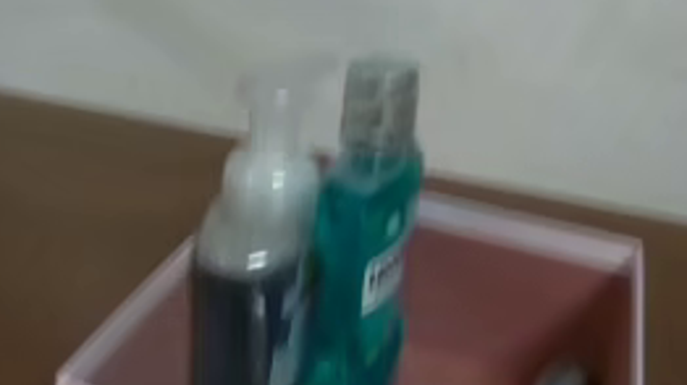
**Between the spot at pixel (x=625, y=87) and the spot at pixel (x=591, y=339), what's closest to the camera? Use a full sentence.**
For the spot at pixel (x=625, y=87) versus the spot at pixel (x=591, y=339), closer to the camera is the spot at pixel (x=591, y=339).

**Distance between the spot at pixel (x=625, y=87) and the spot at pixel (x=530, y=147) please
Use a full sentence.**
The Euclidean distance from the spot at pixel (x=625, y=87) to the spot at pixel (x=530, y=147) measures 8.2 centimetres.

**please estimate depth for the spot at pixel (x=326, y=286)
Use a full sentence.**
The spot at pixel (x=326, y=286) appears at a camera distance of 37.5 centimetres.

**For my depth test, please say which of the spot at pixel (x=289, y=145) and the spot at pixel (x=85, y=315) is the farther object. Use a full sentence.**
Of the spot at pixel (x=289, y=145) and the spot at pixel (x=85, y=315), the more remote from the camera is the spot at pixel (x=85, y=315).

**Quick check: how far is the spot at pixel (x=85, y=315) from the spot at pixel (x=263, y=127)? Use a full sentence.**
distance from the spot at pixel (x=85, y=315) to the spot at pixel (x=263, y=127) is roughly 18.7 centimetres

